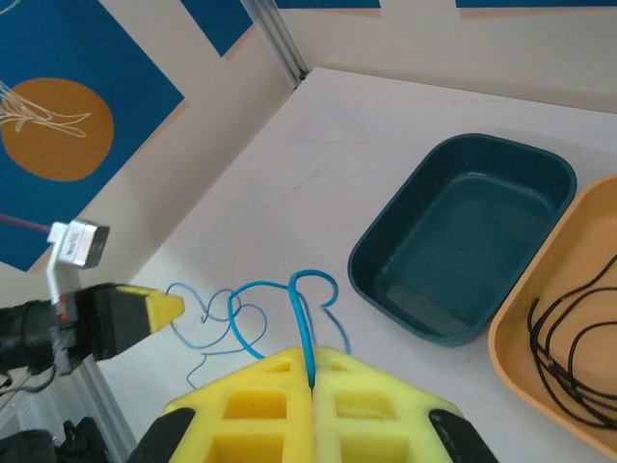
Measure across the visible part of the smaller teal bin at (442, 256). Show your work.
True span ≈ 16.6 cm
Edge pixels: (402, 187), (524, 270)
Span in pixels = √((524 − 402)² + (270 − 187)²) = 148 px
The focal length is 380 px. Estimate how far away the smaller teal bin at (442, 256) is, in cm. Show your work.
Distance = focal length × true span ÷ span in pixels = 380 × 16.6 ÷ 148 = 42.6 cm
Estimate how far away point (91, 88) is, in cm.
59.9
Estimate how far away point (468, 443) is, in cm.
5.5
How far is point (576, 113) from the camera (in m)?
0.478
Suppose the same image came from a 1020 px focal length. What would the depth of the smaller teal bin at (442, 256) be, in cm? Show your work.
Distance = focal length × true span ÷ span in pixels = 1020 × 16.6 ÷ 148 = 114.4 cm
